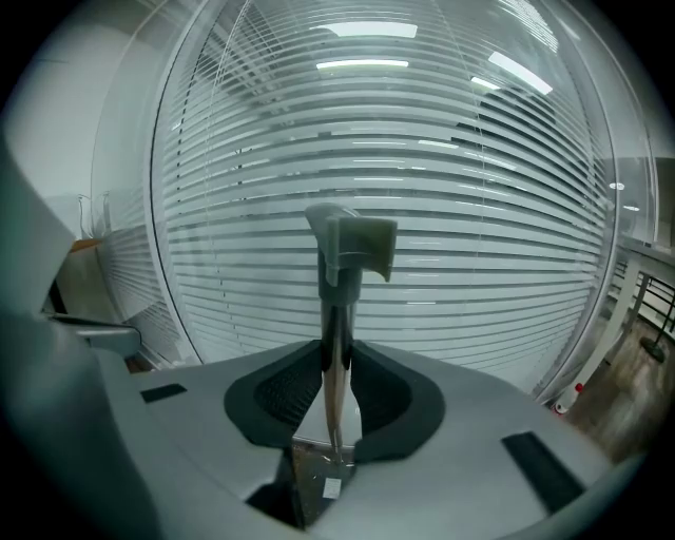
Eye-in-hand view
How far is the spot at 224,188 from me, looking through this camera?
20.1 cm
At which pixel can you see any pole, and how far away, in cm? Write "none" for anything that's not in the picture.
335,359, 9.7 cm
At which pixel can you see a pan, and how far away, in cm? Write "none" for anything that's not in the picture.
none
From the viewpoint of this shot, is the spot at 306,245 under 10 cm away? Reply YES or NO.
NO
